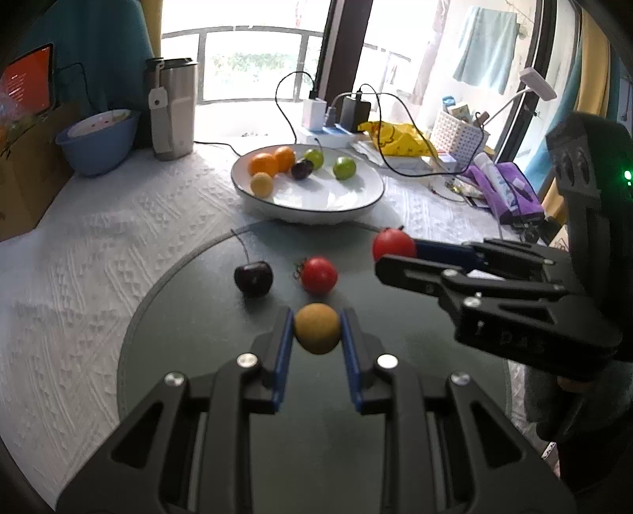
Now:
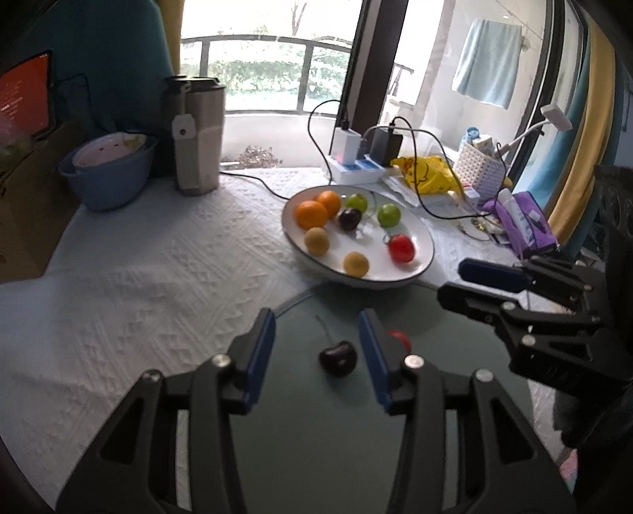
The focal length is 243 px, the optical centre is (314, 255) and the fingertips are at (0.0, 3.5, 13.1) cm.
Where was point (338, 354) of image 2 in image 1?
[251, 271]
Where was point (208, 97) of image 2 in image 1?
[180, 73]
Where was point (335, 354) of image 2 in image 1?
[248, 270]
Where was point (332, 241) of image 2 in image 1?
[279, 186]
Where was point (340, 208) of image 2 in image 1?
[293, 161]
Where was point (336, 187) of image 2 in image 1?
[294, 145]
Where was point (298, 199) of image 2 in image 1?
[253, 153]
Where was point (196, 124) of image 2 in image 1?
[168, 95]
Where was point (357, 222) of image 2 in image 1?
[308, 172]
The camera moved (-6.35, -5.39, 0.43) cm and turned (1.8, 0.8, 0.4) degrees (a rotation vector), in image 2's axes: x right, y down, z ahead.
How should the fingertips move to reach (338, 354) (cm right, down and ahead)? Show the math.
Same point in image 1: (251, 271)
Lens distortion: small
Corrected for the turn = (251, 271) rotated by (-1.8, -0.8, -0.4) degrees = (247, 279)
Parallax in x = 247 - 338 = -91 px
Pixels from centre = 247 - 314 = -67 px
Depth = (focal length · move right - pixels from centre · move ahead) / parallax = (243 · (-6.35) - (-67) · 0.43) / (-91) = (-1543.05 - (-28.81)) / (-91) = -1514.24 / (-91) = 16.6 cm
Right of the camera ≈ 1.7 cm
Down from the camera ≈ 7.2 cm
From the fingertips = (right, down, depth) - fingertips = (1.7, 7.2, 16.6) - (0.0, 3.5, 13.1) = (1.7, 3.7, 3.5) cm
Is that point where the fingertips would close? no
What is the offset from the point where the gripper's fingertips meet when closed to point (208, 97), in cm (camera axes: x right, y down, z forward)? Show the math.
Same point in image 1: (180, 73)
Lens distortion: too large to triangulate
Estimated depth ≈ 22.0 cm
Right of the camera ≈ -12.5 cm
Down from the camera ≈ -18.4 cm
From the fingertips = (right, down, depth) - fingertips = (-12.5, -18.4, 22.0) - (0.0, 3.5, 13.1) = (-12.5, -21.9, 8.9) cm
Is that point where the fingertips would close? no
